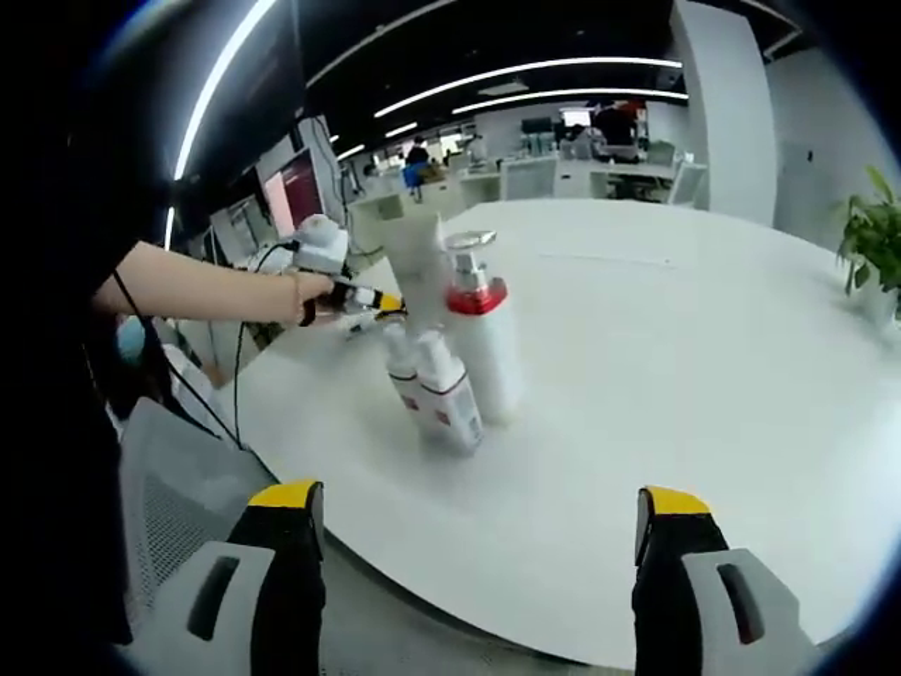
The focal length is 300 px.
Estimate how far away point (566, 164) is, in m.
2.44
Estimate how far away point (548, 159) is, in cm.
160.5
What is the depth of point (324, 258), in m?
0.34
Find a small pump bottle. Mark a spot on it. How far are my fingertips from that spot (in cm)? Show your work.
Where the fingertips would meet: pixel (491, 470), depth ≈ 12.8 cm
Small pump bottle: pixel (448, 402), depth ≈ 21.0 cm
Forward = object depth - fingertip depth = 21.0 - 12.8 = 8.2 cm
Right of the fingertips ≈ -2.5 cm
Down from the fingertips ≈ -1.8 cm
Straight-line distance = √(forward² + right² + down²) = √(8.2² + (-2.5)² + (-1.8)²) = 8.8 cm
